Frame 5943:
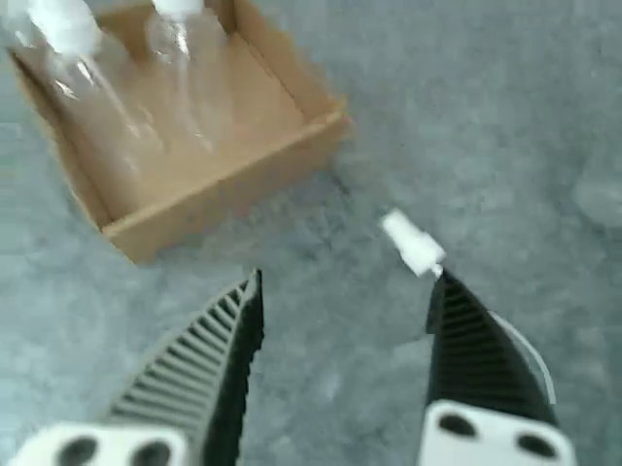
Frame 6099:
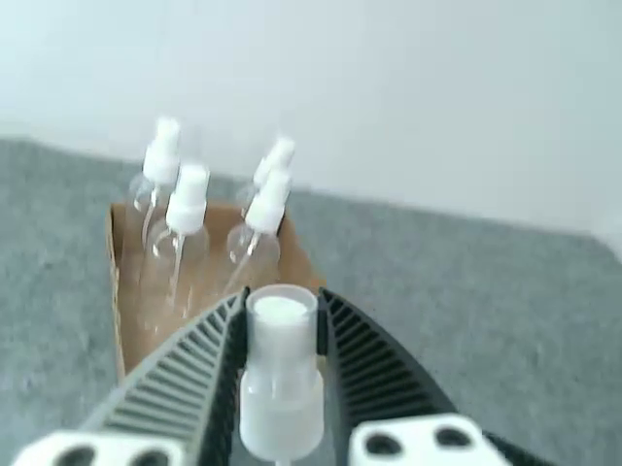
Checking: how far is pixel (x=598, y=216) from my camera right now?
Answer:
I'd estimate 739 mm.
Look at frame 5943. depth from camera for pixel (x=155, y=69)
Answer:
Estimated at 363 mm.
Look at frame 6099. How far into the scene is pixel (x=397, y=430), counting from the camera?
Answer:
I'd estimate 75 mm.
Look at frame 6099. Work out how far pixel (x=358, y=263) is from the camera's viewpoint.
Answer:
Roughly 509 mm.
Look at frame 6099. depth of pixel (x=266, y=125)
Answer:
Pixel (x=266, y=125) sits about 497 mm away.
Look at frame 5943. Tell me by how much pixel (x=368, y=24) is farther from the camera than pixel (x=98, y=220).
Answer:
Around 160 mm deeper.
